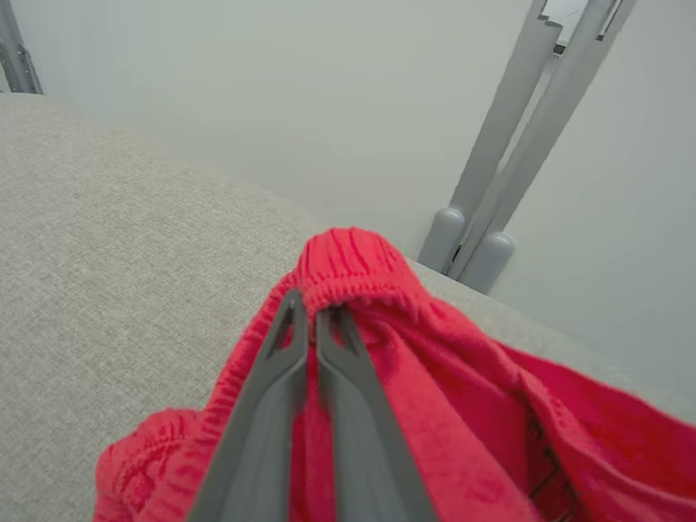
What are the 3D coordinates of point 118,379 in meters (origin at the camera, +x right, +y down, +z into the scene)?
(-0.104, 0.054, 0.167)

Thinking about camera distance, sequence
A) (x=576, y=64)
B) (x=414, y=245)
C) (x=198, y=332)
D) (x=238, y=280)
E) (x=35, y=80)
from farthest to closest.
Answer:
(x=35, y=80), (x=414, y=245), (x=576, y=64), (x=238, y=280), (x=198, y=332)

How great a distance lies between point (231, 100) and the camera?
616 millimetres

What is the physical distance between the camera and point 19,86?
0.829 metres

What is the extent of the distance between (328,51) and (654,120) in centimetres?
35.8

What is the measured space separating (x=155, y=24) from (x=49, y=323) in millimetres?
614

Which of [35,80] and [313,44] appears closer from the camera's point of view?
[313,44]

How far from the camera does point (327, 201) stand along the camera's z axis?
2.085 ft

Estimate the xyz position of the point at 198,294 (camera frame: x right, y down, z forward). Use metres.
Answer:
(-0.084, 0.019, 0.214)

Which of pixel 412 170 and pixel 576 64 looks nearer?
pixel 576 64

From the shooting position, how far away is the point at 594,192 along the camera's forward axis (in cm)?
45.2

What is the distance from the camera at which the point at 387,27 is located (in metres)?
0.462

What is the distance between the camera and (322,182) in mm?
622

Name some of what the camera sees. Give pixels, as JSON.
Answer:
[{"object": "red garment", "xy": [473, 427]}]

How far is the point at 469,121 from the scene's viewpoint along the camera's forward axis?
47.9cm

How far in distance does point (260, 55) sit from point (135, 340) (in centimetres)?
49.8

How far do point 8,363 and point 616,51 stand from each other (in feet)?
1.683

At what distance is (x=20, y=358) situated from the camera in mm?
163
